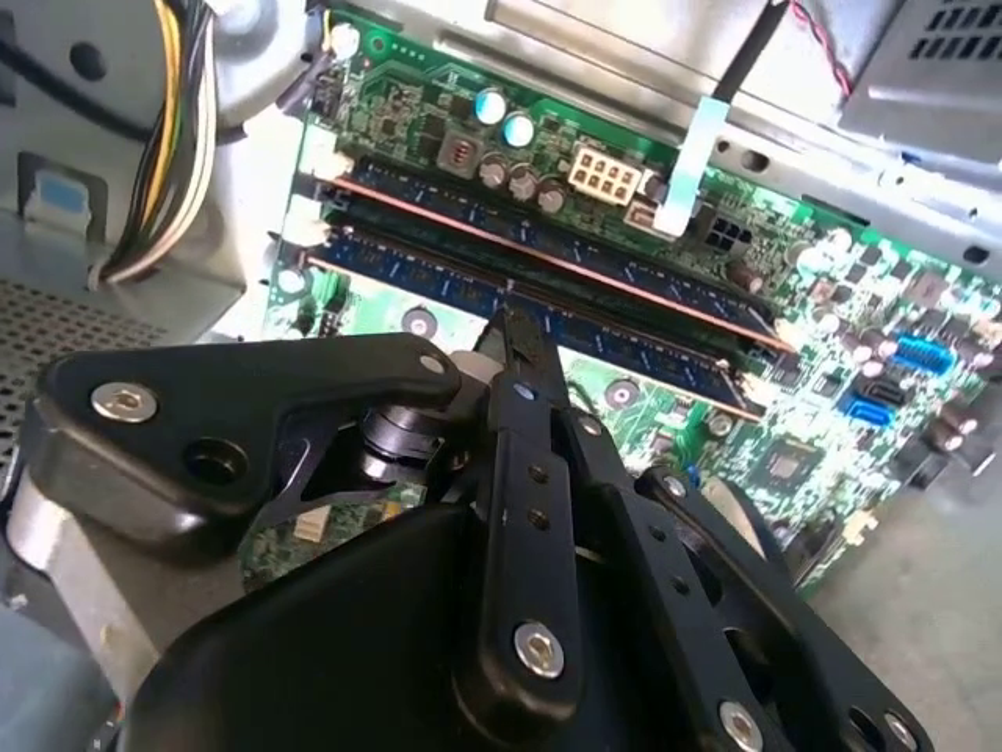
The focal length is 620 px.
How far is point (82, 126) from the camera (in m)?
0.187
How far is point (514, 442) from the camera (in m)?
0.097
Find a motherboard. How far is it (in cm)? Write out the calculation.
Location: (785, 353)
Edge pixels: (301, 157), (979, 470)
Apparent span = √((979 − 301)² + (470 − 157)²) = 747 px
Physical span ≈ 24.8 cm
Depth = focal length × physical span / apparent span = 620 × 24.8 / 747 = 20.6 cm
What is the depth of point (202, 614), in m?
0.062
